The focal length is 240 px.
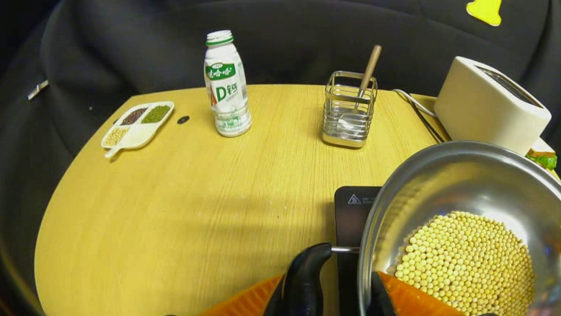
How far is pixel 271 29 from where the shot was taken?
52.4cm

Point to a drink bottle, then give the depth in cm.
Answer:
(226, 84), 33.6 cm

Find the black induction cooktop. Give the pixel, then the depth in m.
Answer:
[354,204], 0.211 m

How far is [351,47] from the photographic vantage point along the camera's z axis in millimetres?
532

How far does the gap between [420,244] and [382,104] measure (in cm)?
38.1

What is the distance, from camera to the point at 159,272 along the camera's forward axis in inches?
9.02

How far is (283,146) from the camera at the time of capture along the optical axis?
0.379 meters

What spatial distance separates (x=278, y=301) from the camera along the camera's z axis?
103 mm

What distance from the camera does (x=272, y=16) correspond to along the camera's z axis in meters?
0.496

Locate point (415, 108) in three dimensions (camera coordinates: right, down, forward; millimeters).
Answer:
(291, -131, 435)

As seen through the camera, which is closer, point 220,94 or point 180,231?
point 180,231

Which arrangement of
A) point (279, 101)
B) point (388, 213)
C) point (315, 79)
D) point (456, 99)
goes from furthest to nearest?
1. point (315, 79)
2. point (279, 101)
3. point (456, 99)
4. point (388, 213)

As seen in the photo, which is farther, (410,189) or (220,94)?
(220,94)

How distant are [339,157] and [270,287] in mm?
264

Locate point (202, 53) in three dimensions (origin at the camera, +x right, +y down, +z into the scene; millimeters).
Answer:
(-234, -332, 571)

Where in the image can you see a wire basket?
[348, 109]

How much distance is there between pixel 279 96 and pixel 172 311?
499 millimetres

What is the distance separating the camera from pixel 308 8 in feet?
1.548

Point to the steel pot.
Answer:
(482, 190)

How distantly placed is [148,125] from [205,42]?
1.004ft

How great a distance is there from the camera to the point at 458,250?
156 mm
